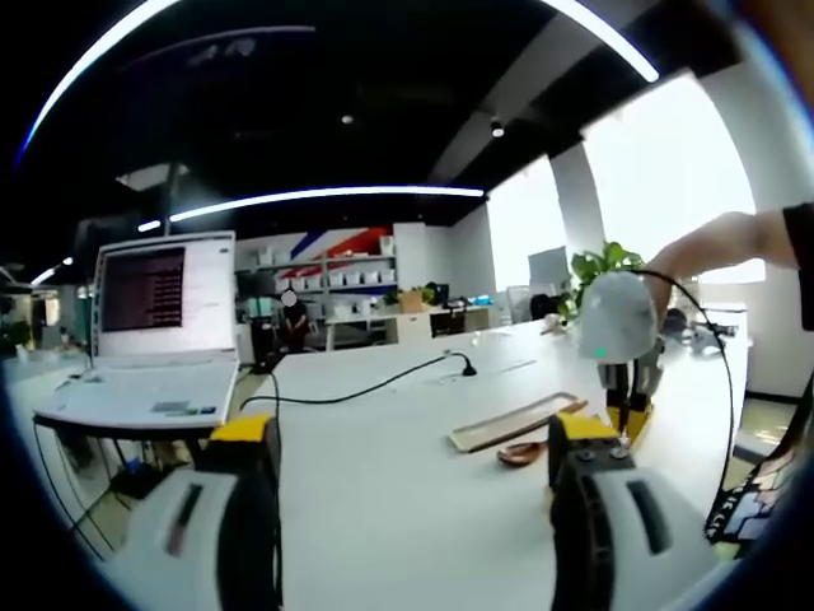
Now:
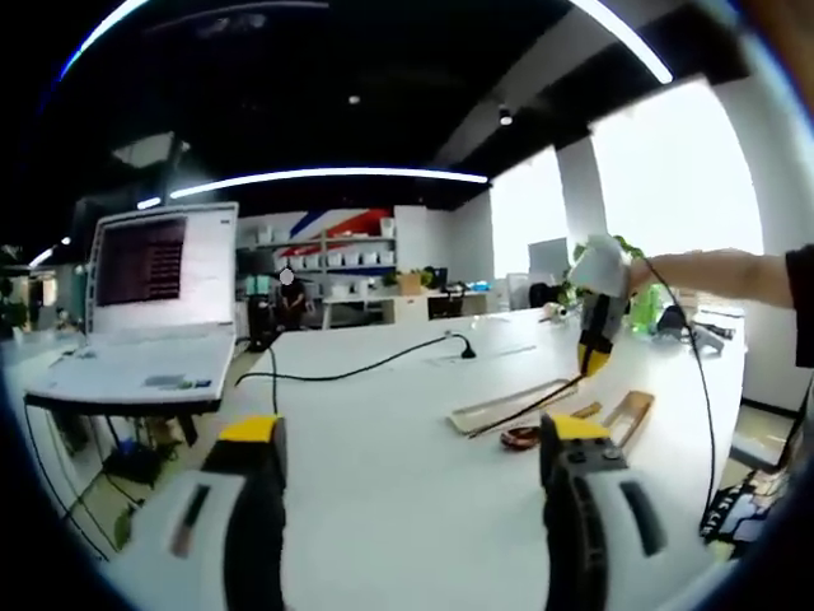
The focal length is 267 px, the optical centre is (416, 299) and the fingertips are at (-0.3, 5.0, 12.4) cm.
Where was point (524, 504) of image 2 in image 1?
[524, 518]
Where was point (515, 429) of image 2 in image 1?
[514, 445]
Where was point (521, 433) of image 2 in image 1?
[520, 449]
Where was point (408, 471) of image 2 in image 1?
[410, 490]
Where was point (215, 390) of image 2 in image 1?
[220, 416]
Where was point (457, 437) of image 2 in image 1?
[457, 455]
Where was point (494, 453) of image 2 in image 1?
[494, 471]
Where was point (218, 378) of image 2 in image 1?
[222, 405]
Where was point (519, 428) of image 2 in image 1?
[518, 444]
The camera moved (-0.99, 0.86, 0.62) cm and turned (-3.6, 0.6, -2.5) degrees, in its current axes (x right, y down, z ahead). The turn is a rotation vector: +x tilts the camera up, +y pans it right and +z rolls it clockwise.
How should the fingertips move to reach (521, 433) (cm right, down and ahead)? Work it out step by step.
Match in image 1: (520, 449)
Lens distortion: too large to triangulate
Depth by eye: about 27.0 cm
Right of the camera: about 12.5 cm
Down from the camera: about 15.8 cm
Offset = (right, down, depth) - fingertips = (12.5, 15.8, 27.0) - (-0.3, 5.0, 12.4) = (12.8, 10.8, 14.6) cm
Between the fingers? no
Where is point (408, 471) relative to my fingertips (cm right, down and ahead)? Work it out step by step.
Match in image 1: (410, 490)
Lens distortion: too large to triangulate
Depth by eye: about 23.6 cm
Right of the camera: about -0.7 cm
Down from the camera: about 17.9 cm
Offset = (right, down, depth) - fingertips = (-0.7, 17.9, 23.6) - (-0.3, 5.0, 12.4) = (-0.4, 12.9, 11.2) cm
Between the fingers? no
